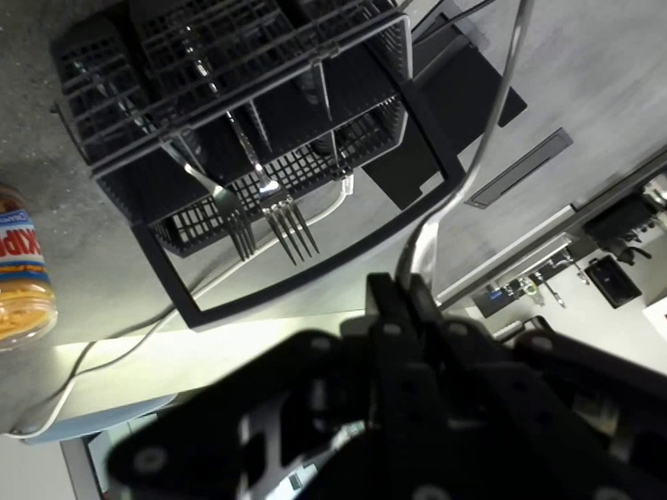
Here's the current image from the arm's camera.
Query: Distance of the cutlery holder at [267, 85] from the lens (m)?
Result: Around 0.304 m
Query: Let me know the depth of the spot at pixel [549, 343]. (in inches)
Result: Around 4.8 in
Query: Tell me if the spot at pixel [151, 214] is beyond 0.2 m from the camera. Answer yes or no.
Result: Yes
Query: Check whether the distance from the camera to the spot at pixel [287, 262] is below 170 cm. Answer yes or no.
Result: Yes
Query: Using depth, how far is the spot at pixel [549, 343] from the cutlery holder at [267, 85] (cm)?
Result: Around 23.6 cm
